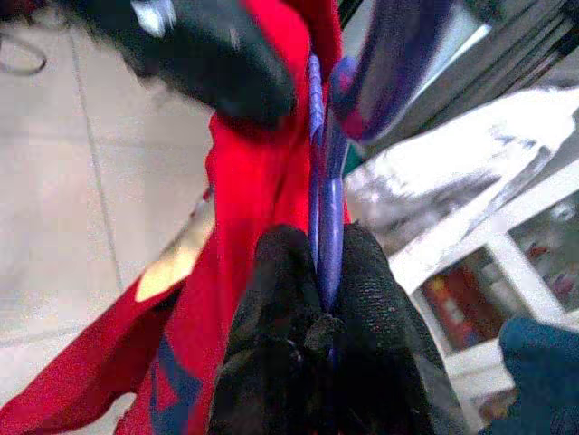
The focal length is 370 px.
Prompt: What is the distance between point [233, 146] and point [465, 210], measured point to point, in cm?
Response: 35.0 centimeters

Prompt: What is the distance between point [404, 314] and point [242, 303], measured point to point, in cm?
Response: 2.8 centimeters

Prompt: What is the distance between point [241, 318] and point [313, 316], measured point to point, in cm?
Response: 1.3 centimeters

